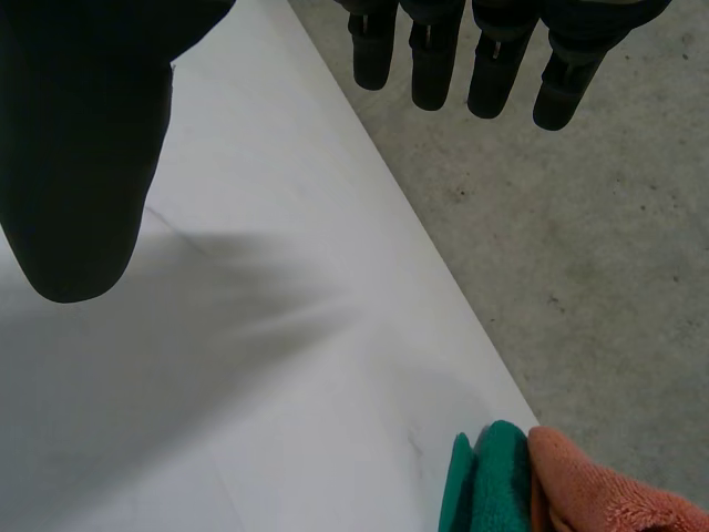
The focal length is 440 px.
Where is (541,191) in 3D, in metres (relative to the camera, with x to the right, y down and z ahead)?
(0.268, -0.100, 0.613)

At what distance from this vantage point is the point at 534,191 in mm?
617

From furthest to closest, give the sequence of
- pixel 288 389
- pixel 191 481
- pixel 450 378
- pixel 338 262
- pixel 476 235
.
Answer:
pixel 476 235 > pixel 450 378 > pixel 338 262 > pixel 288 389 > pixel 191 481

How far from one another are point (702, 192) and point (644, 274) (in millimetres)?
119

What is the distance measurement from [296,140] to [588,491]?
1.163ft

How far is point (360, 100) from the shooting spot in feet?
2.361

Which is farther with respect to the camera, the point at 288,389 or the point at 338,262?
the point at 338,262

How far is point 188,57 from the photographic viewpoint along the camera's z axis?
331 mm

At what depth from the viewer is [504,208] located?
635 millimetres

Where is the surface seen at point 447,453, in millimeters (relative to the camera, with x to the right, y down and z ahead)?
(74, 147, 334)

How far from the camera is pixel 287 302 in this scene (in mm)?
271

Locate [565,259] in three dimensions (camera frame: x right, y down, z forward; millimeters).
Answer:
(299, -4, 605)

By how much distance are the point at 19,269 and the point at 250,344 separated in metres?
0.105

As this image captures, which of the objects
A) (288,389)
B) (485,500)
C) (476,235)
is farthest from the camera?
(476,235)

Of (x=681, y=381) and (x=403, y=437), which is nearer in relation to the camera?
(x=403, y=437)

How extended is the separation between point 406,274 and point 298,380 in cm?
26.3

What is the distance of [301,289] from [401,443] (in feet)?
0.401

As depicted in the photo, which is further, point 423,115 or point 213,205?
point 423,115

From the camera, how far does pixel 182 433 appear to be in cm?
16.8

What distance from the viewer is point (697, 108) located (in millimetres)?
531

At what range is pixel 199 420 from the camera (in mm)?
177

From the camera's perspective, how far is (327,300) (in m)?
0.311

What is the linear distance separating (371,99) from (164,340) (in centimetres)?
61.6
